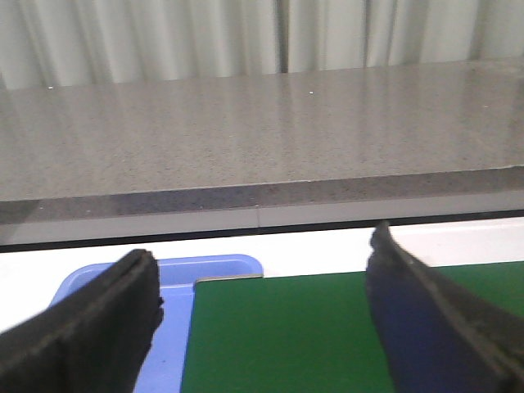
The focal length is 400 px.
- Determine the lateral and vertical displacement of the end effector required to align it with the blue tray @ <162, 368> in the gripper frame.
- 10.3 cm to the left, 26.9 cm down
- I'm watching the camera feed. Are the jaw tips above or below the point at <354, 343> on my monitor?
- above
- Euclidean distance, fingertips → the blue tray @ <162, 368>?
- 37.6 cm
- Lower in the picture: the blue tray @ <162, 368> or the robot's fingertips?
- the blue tray @ <162, 368>
